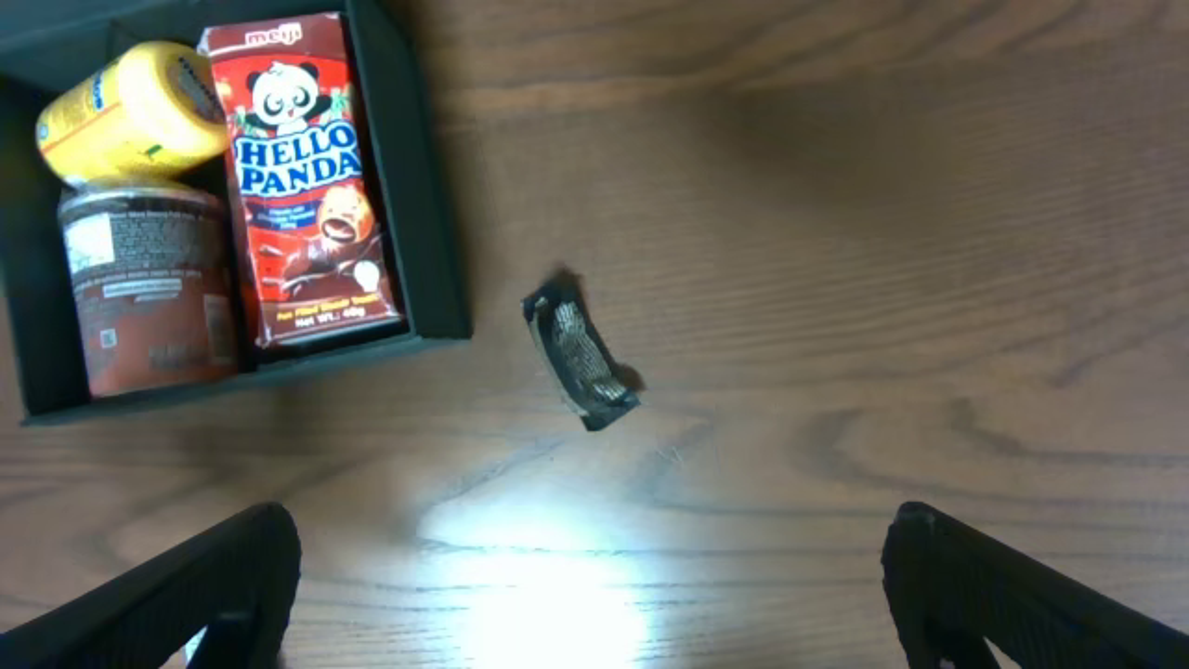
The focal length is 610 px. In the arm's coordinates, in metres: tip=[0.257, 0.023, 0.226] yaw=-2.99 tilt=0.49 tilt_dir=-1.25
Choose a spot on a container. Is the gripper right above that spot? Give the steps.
Container: pixel (142, 231)
Where the gripper would land: (629, 419)
Error right in the picture ≈ -0.236 m
Error up in the picture ≈ 0.094 m
Picture right, in the arm's axes = (cos(yaw), sin(yaw)) = (cos(-2.99), sin(-2.99)) = (-0.989, -0.151)
Picture up, in the arm's axes = (-sin(yaw), cos(yaw)) = (0.151, -0.989)
Move = error right · picture right + error up · picture up = -0.236 · (-0.989, -0.151) + 0.094 · (0.151, -0.989) = (0.248, -0.057) m
Target = tip + move = (0.257, 0.023) + (0.248, -0.057) = (0.505, -0.034) m
Length of the move = √(0.248² + (-0.057)²) = 0.254 m
Lined up (within 0.02 m)? 0.254 ≥ 0.02, so no
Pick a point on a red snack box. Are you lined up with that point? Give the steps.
Red snack box: pixel (307, 223)
Where the gripper would land: (629, 419)
Error right in the picture ≈ -0.135 m
Error up in the picture ≈ 0.089 m
Picture right, in the arm's axes = (cos(yaw), sin(yaw)) = (cos(-2.99), sin(-2.99)) = (-0.989, -0.151)
Picture up, in the arm's axes = (-sin(yaw), cos(yaw)) = (0.151, -0.989)
Move = error right · picture right + error up · picture up = -0.135 · (-0.989, -0.151) + 0.089 · (0.151, -0.989) = (0.147, -0.068) m
Target = tip + move = (0.257, 0.023) + (0.147, -0.068) = (0.404, -0.045) m
Length of the move = √(0.147² + (-0.068)²) = 0.162 m
Lined up (within 0.02 m)? 0.162 ≥ 0.02, so no
